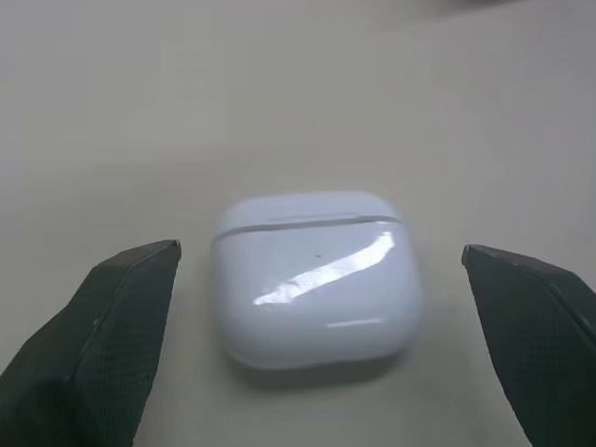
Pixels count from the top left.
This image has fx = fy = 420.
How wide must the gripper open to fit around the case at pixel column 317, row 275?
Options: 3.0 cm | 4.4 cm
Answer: 4.4 cm
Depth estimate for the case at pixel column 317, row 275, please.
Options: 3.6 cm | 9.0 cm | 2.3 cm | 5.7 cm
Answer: 9.0 cm
